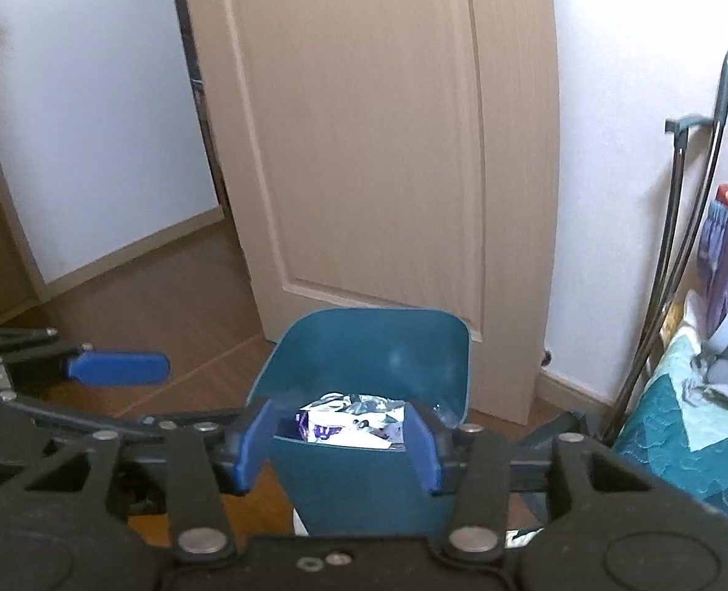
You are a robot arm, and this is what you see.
Give the 3D distance separating point x=96, y=337 and point x=531, y=79.

155.5 cm

Distance of point x=662, y=126 relative to point x=535, y=48?

22.9 cm

how far is point x=652, y=480 from point x=202, y=68 in real life

109.3 cm

Is point x=279, y=289 nearer than 200 cm to the camera or not? Write 1 for yes and 0 for no.

1

Which lies at a shorter distance from the camera: point x=662, y=126 or point x=652, y=480?

point x=652, y=480

